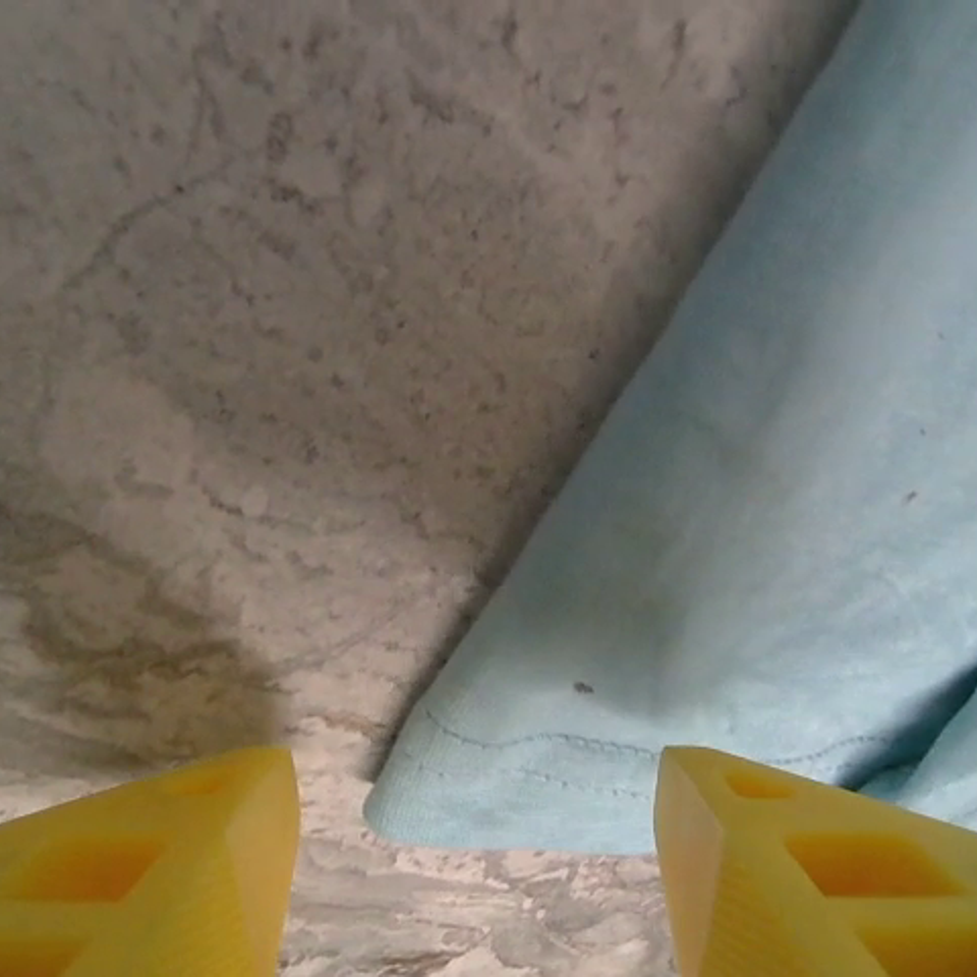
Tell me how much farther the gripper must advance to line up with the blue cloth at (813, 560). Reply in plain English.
Approximately 18 millimetres.
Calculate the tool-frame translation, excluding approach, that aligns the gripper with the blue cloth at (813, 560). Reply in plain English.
Move 42 millimetres to the right and 21 millimetres up.
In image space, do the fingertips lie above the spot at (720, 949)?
Yep.
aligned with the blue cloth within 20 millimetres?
nope
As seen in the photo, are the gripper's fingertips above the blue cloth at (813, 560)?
Nope.
